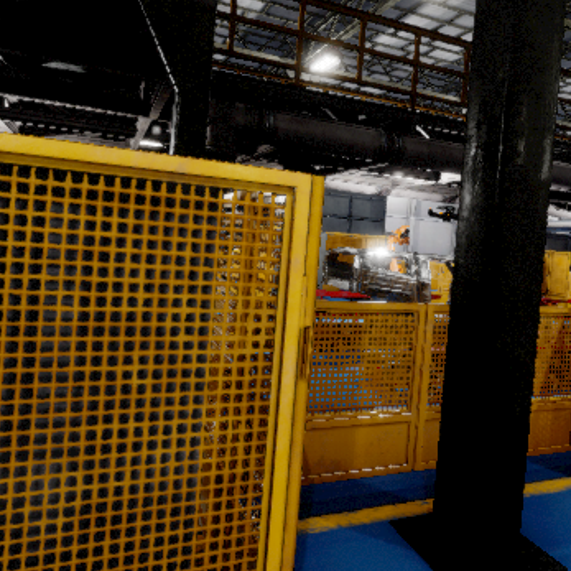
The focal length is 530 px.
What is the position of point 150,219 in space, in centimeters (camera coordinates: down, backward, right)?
(-25, -197, -48)

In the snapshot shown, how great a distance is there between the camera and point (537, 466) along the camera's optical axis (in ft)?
16.2

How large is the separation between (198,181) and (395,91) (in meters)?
7.03

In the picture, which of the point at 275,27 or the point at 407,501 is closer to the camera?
the point at 407,501

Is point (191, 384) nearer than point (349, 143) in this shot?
Yes

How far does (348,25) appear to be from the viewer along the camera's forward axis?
49.1 ft

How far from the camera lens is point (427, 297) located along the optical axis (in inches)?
392

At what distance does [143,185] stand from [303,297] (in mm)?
721

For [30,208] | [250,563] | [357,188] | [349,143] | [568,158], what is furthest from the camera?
[357,188]

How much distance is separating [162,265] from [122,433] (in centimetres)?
64

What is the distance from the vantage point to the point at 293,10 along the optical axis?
16.1m

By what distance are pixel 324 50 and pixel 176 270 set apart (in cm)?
1619

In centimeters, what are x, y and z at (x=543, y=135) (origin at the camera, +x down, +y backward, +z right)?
(-96, -315, 166)

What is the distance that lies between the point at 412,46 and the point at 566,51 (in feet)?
17.2

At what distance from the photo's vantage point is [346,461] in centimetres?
453

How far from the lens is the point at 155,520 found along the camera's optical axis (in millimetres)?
2010

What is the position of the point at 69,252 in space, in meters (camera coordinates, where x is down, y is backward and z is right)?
(-0.12, -1.90, -0.73)

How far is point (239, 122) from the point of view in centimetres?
681

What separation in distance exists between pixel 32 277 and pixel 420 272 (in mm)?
8830

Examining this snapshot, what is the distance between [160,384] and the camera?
2056 mm

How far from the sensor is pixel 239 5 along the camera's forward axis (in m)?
16.4

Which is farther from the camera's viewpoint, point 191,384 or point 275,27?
point 275,27

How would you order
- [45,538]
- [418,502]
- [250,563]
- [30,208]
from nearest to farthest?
[30,208]
[45,538]
[250,563]
[418,502]
